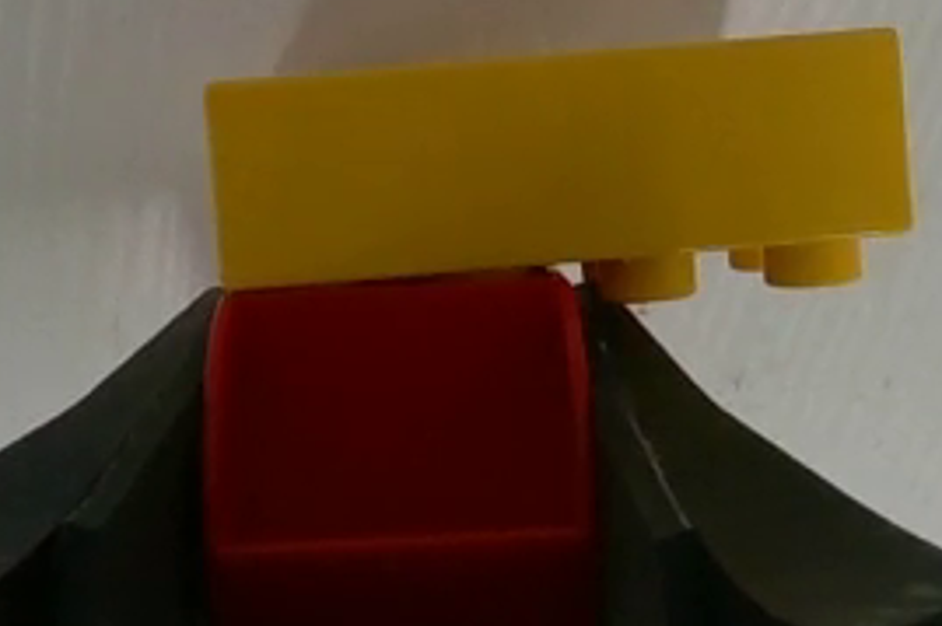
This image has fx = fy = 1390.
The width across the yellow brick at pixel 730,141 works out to 1.9 centimetres.
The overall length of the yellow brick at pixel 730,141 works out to 6.4 centimetres.
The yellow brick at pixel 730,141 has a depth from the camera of 12.8 centimetres.
